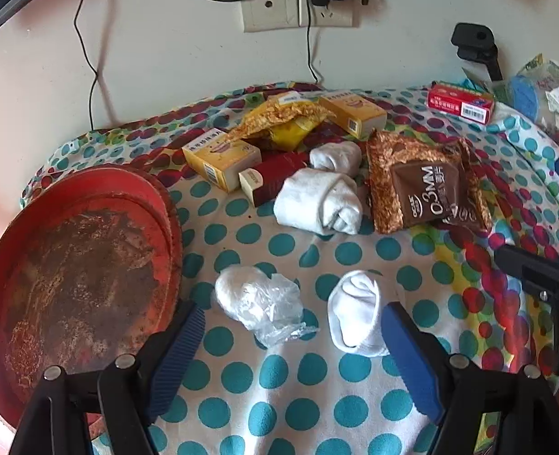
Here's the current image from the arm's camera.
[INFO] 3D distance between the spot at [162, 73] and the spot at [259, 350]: 428 millimetres
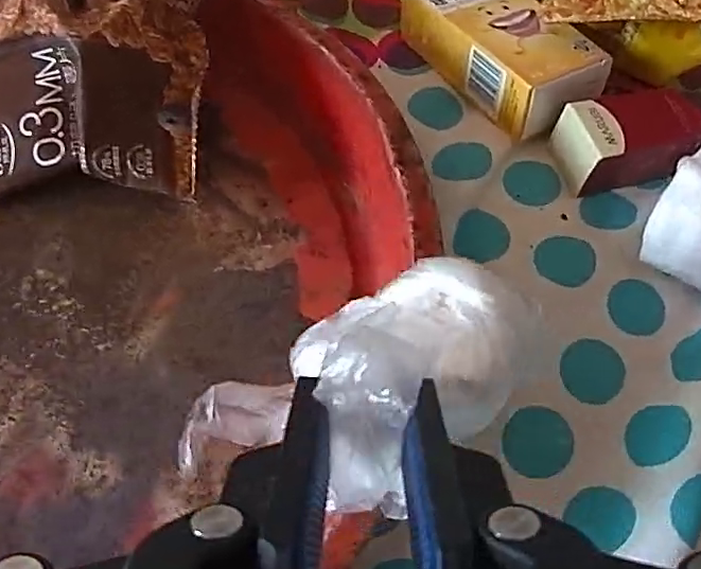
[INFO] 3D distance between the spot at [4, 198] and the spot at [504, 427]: 211 millimetres
